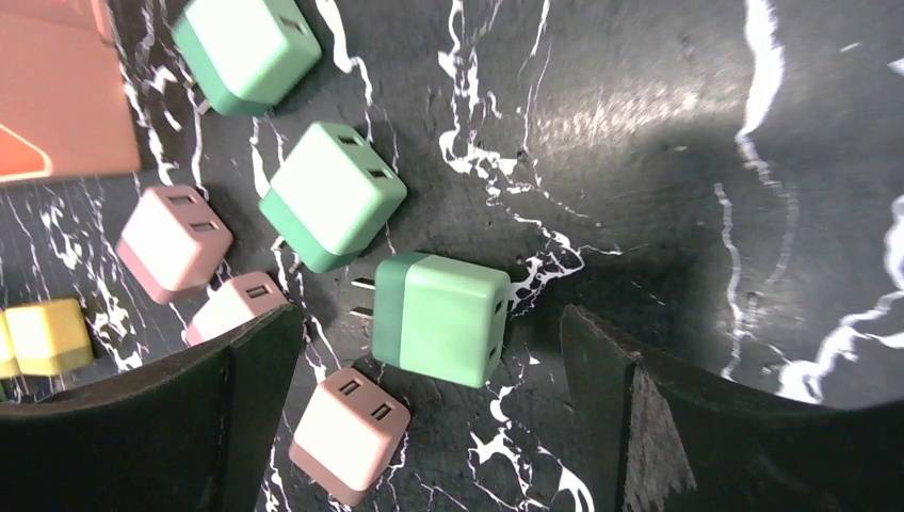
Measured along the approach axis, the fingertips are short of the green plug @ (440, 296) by 1.0 cm.
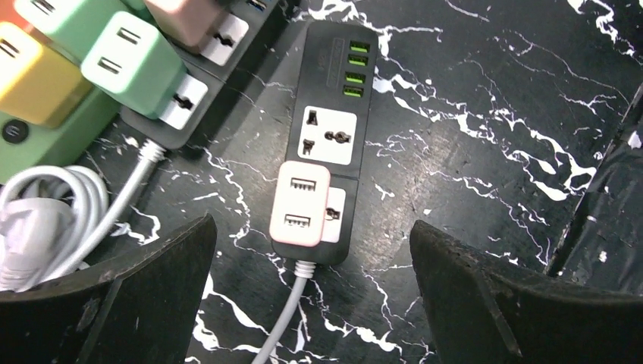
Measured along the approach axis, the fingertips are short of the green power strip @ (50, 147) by 6.5 cm.
